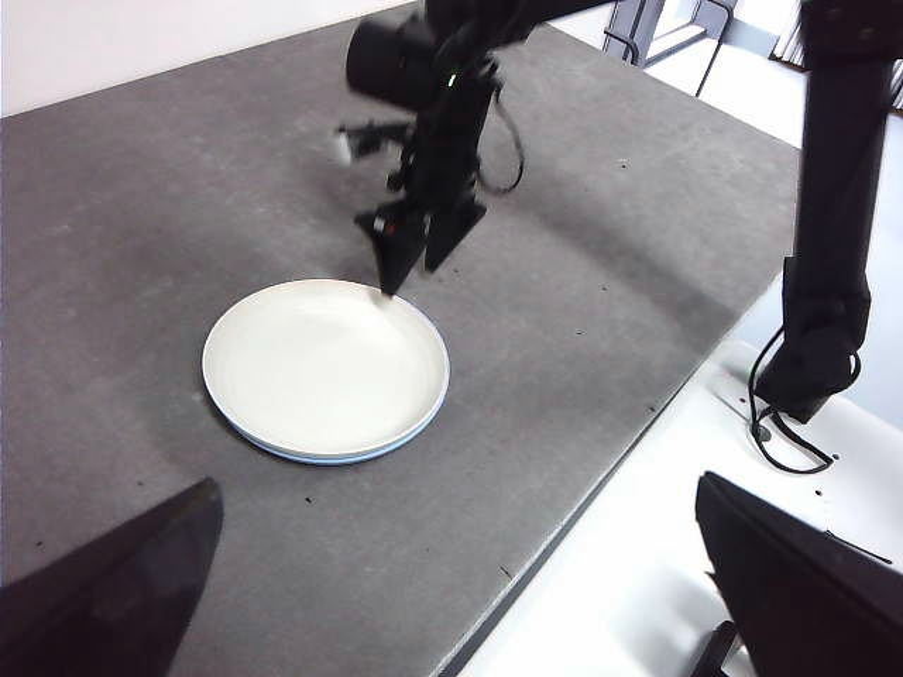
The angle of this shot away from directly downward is 42°.
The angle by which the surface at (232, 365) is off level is 24°.
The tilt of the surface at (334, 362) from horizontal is 5°.
